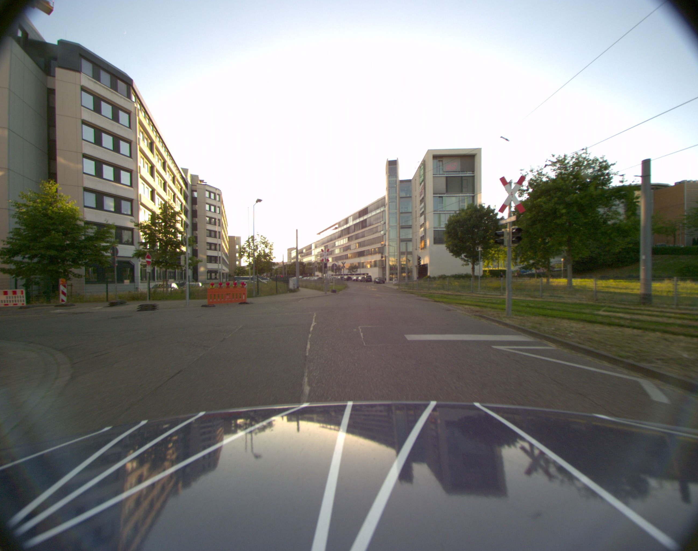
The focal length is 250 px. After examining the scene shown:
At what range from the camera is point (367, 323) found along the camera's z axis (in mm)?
8450

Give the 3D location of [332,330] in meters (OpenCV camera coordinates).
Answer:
(-0.51, 1.70, 7.52)

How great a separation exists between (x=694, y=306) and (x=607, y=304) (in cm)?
356

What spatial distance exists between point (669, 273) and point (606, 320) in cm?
5238

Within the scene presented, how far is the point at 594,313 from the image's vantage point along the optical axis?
30.9 feet

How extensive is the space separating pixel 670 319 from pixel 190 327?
16.2 metres

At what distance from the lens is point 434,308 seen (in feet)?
39.9

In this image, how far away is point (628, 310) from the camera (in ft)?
33.1

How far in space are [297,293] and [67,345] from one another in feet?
57.2

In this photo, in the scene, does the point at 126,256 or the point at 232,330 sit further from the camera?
the point at 126,256

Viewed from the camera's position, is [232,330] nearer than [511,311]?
Yes

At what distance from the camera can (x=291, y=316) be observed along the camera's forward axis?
34.3 feet

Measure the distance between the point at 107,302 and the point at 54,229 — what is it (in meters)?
6.77

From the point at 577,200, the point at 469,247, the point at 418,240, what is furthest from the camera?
the point at 418,240

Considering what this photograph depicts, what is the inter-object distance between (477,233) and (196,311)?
101 feet

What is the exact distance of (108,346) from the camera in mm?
6441

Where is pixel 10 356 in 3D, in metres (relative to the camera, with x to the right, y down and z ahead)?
(-7.89, 1.88, 5.78)

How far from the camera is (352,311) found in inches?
439

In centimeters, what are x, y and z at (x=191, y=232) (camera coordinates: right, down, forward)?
(-3660, -995, 5754)

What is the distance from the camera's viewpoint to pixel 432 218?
148 feet

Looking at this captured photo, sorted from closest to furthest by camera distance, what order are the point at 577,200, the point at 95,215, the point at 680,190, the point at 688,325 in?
the point at 688,325 → the point at 577,200 → the point at 95,215 → the point at 680,190

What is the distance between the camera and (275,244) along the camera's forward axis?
23774 mm

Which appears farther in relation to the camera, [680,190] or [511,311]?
[680,190]
